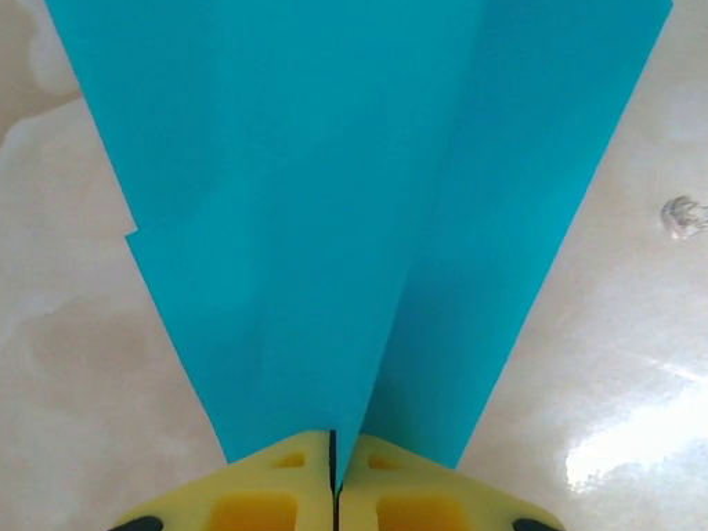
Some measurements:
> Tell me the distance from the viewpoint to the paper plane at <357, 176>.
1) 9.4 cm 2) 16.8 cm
1)
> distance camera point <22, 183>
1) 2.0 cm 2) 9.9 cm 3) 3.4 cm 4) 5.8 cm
2)
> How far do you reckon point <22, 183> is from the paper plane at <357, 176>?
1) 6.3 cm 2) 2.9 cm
1)
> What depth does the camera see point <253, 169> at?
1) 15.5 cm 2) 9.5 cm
2)
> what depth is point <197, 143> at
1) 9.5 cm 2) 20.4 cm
1)
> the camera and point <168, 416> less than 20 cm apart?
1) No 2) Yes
2)
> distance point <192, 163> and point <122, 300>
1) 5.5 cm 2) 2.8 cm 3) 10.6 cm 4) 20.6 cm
2)
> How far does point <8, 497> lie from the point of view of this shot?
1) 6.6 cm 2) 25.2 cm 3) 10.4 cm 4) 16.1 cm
3)
